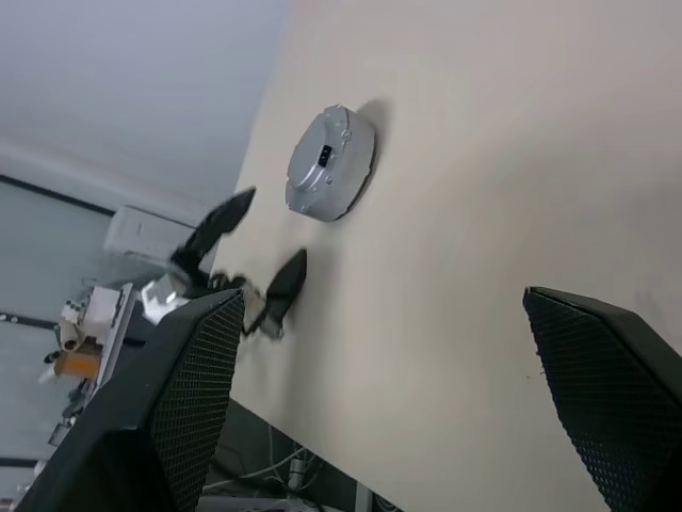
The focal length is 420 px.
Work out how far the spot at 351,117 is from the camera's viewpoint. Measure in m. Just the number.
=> 0.316
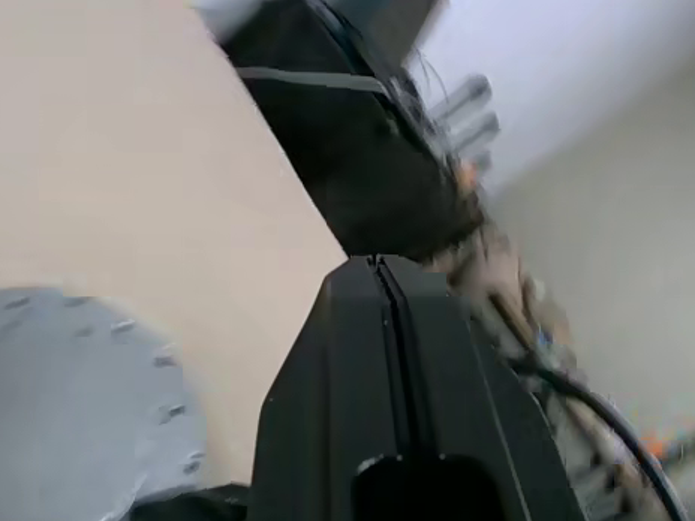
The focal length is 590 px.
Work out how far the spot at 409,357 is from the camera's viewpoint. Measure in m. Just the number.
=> 0.067
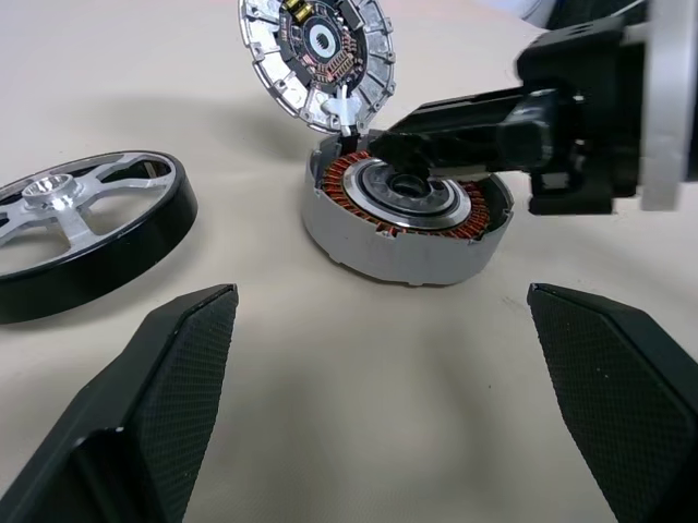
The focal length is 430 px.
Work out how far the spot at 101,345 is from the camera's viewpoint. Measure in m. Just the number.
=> 0.133
